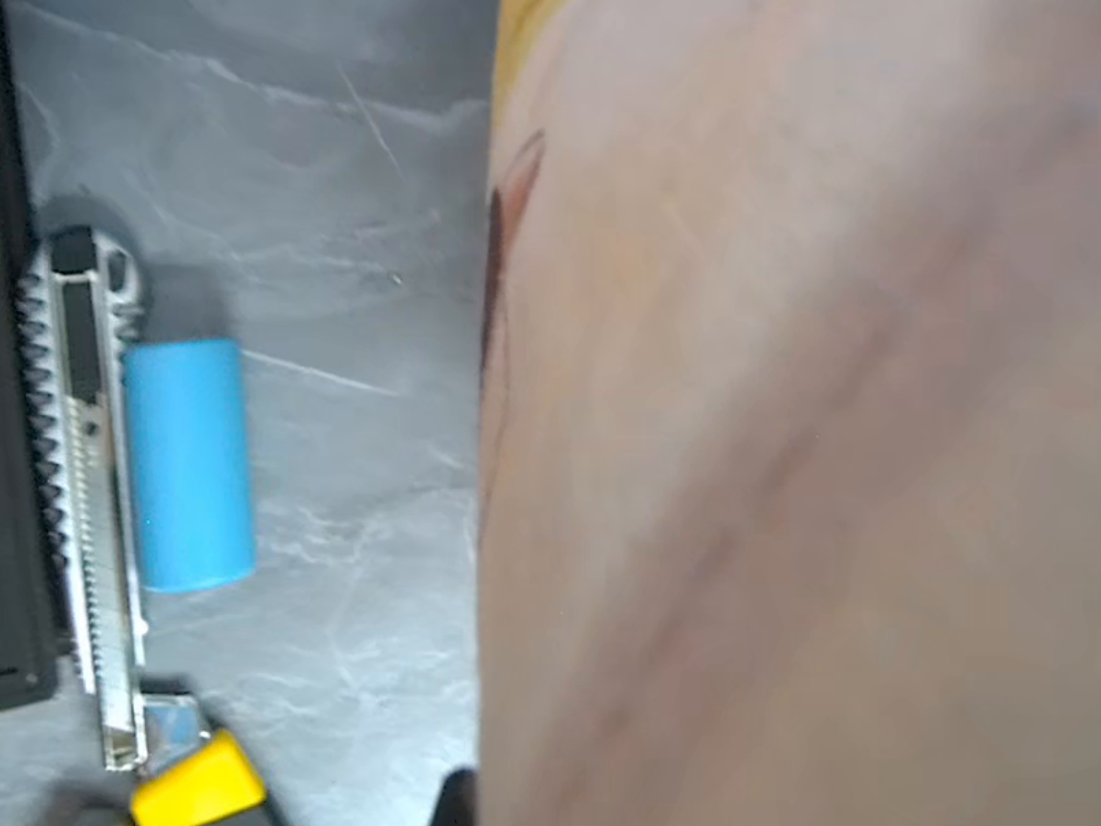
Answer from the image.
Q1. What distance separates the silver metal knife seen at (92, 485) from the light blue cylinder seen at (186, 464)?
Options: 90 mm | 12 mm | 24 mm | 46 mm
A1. 24 mm

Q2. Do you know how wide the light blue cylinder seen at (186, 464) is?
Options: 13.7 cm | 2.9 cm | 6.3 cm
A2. 2.9 cm

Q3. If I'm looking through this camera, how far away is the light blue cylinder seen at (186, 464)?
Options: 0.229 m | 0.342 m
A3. 0.229 m

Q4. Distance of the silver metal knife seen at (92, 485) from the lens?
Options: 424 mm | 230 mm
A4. 230 mm

